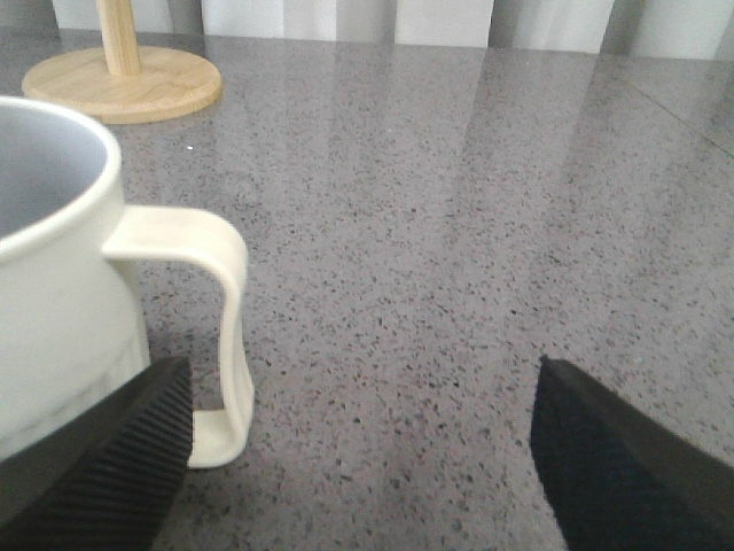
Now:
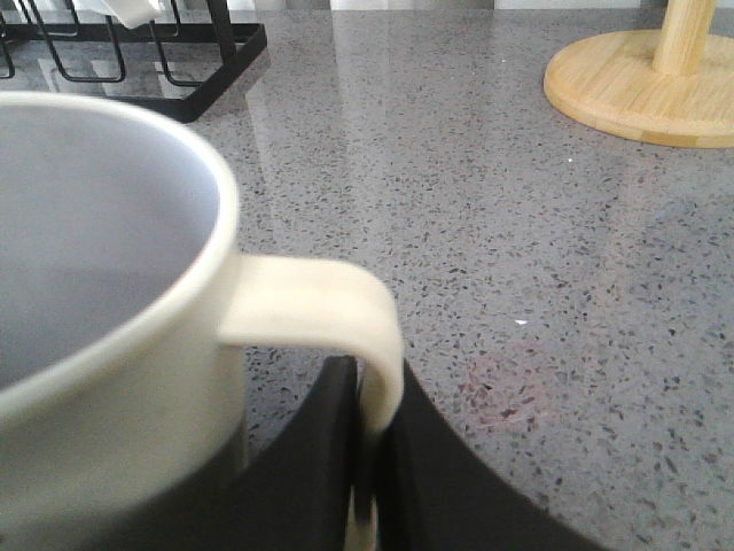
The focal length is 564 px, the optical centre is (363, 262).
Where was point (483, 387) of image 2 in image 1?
out of view
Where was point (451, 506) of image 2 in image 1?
on the gripper
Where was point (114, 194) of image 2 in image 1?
out of view
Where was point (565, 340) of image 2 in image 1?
out of view
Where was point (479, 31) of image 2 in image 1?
[16, 45]
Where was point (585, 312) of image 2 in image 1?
out of view
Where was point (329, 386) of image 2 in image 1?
on the gripper
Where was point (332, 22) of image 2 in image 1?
out of view
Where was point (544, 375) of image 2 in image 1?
out of view
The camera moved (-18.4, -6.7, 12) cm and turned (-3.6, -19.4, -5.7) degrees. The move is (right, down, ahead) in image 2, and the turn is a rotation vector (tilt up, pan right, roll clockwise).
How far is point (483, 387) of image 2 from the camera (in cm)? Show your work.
Match in image 1: out of view, so can't triangulate
Estimated depth: about 17.3 cm
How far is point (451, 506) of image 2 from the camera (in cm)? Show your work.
Match in image 1: it moves with the camera, so can't triangulate
Estimated depth: about 6.4 cm
